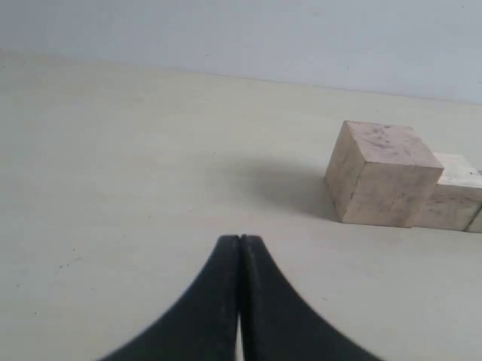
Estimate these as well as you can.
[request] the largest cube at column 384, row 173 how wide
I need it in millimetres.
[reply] 116 millimetres.
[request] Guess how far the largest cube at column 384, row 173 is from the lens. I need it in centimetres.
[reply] 33.8 centimetres.
